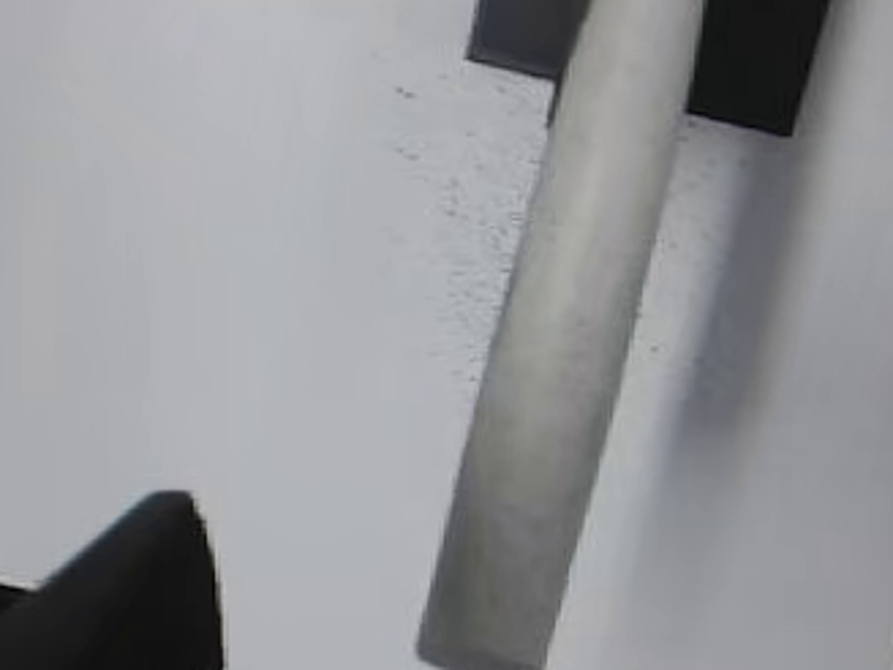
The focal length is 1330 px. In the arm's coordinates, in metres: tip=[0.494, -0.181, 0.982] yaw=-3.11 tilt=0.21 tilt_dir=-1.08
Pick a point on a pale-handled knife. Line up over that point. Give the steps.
Pale-handled knife: pixel (570, 251)
Going straight down, the gripper lands at: (601, 398)
Offset right in the picture ≈ -0.004 m
Offset up in the picture ≈ 0.019 m
Picture right, in the arm's axes = (cos(yaw), sin(yaw)) = (cos(-3.11), sin(-3.11)) = (-1.000, -0.032)
Picture up, in the arm's axes = (-sin(yaw), cos(yaw)) = (0.032, -1.000)
Move = offset right · picture right + offset up · picture up = -0.004 · (-1.000, -0.032) + 0.019 · (0.032, -1.000) = (0.005, -0.019) m
New position = tip + move = (0.494, -0.181) + (0.005, -0.019) = (0.499, -0.200) m
Length of the move = √(0.005² + (-0.019)²) = 0.01965 m
Lined up already (within 0.02 m)? 0.01965 < 0.02, so yes
